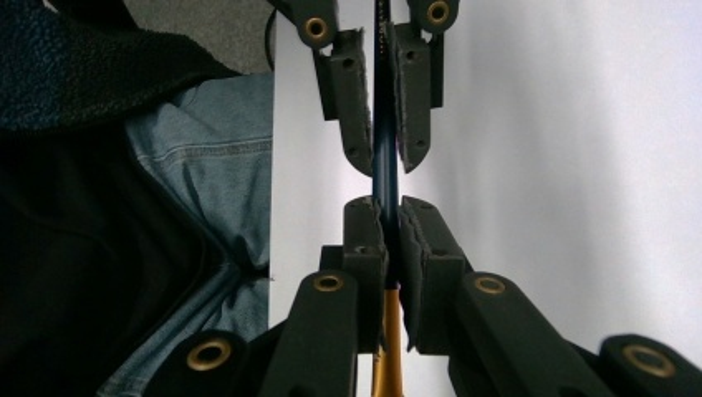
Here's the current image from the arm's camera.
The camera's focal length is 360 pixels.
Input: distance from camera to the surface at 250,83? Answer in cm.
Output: 33.0 centimeters
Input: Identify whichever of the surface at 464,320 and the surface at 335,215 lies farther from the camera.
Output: The surface at 335,215
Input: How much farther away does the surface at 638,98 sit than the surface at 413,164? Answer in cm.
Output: 10.1 centimeters
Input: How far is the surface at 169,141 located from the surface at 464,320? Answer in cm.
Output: 30.6 centimeters
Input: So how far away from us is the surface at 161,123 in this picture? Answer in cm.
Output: 30.7 centimeters
